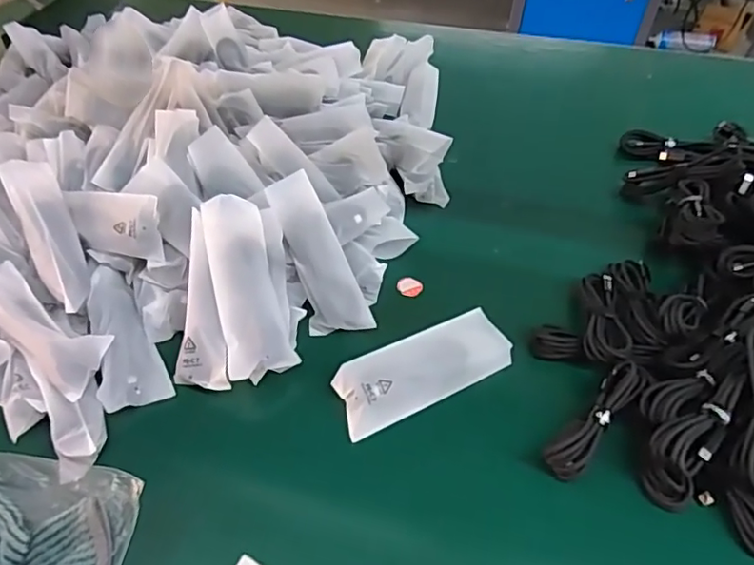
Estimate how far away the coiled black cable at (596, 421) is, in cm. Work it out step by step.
Edges: (640, 367), (552, 473)
Actual span: about 10.8 cm
Span in the image = sqrt((640 - 552)^2 + (473 - 367)^2) = 138 px
Focal length: about 570 px
Distance = focal length * actual span / span in the image = 570 * 10.8 / 138 = 44.6 cm
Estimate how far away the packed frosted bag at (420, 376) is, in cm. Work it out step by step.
Edges: (346, 421), (509, 340)
Actual span: about 15.3 cm
Span in the image = sqrt((509 - 346)^2 + (421 - 340)^2) = 182 px
Distance = focal length * actual span / span in the image = 570 * 15.3 / 182 = 47.9 cm
